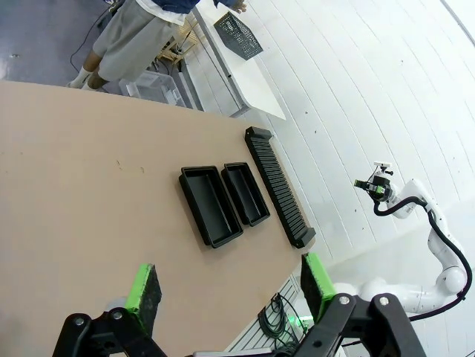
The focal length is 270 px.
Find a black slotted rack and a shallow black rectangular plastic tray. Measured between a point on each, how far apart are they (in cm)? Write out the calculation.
Black slotted rack: pixel (299, 233), depth ≈ 96.3 cm
Shallow black rectangular plastic tray: pixel (218, 224), depth ≈ 63.8 cm
Difference across the image ≈ 28.8 cm
Depth difference = 96.3 - 63.8 = 32.5 cm
Total distance = sqrt(difference across the image^2 + depth difference^2) = sqrt(28.8^2 + 32.5^2) = 43.4 cm
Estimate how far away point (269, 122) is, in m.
2.157
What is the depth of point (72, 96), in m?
0.427
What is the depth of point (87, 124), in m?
0.439
